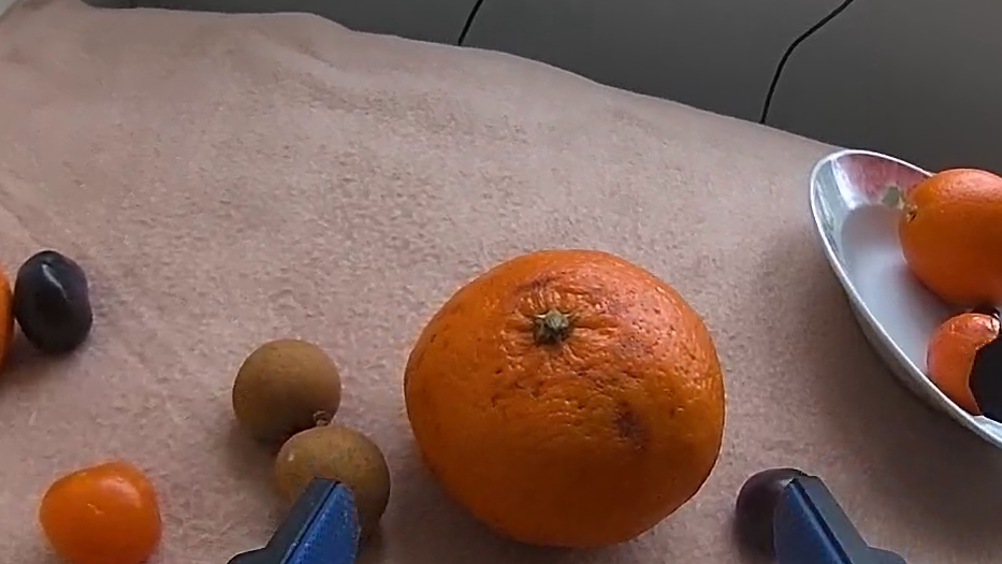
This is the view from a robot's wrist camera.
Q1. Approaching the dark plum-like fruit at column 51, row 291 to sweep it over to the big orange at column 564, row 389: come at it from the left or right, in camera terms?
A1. Left

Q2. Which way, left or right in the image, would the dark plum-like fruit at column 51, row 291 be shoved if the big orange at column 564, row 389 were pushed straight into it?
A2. Left

